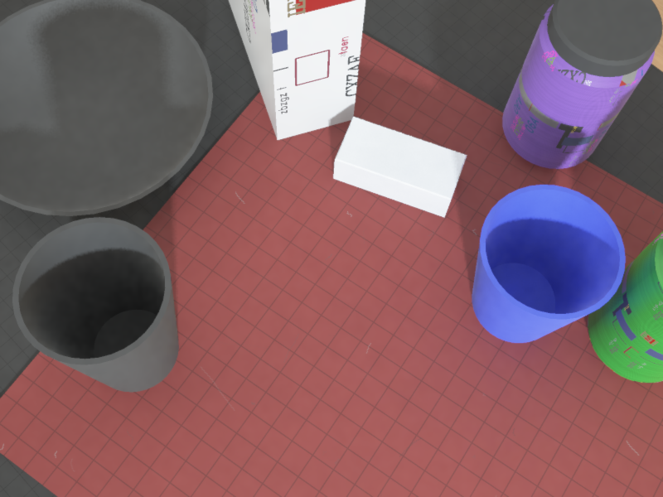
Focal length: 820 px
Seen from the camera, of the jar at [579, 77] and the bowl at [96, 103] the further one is the bowl.
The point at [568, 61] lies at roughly 472 millimeters from the camera.
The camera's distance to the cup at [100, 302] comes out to 498 millimeters.
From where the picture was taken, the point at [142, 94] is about 584 millimeters away.
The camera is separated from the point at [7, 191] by 526 millimeters.
